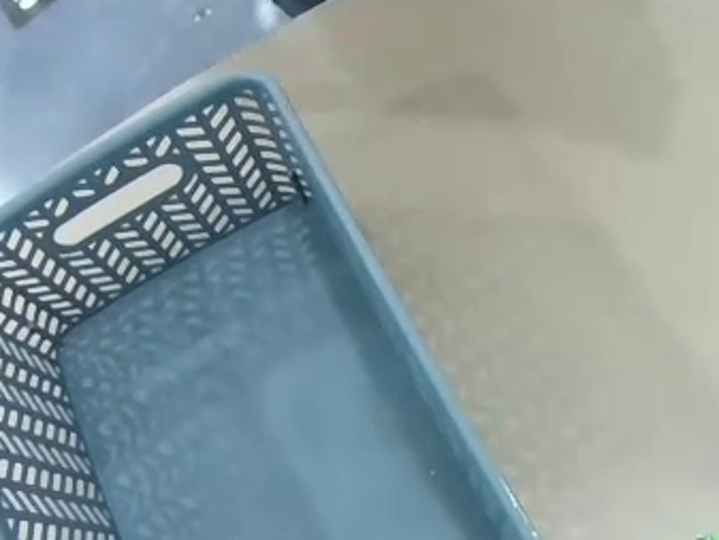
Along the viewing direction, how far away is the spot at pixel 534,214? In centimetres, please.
Somewhere near 46.8 centimetres.
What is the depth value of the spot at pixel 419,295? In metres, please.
The spot at pixel 419,295 sits about 0.463 metres away.
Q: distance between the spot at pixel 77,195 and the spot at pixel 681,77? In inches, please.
I'd say 15.5 inches.
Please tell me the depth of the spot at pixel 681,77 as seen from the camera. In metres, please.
Estimated at 0.486 metres.
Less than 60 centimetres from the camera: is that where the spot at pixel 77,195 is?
yes
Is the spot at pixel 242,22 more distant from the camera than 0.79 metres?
yes
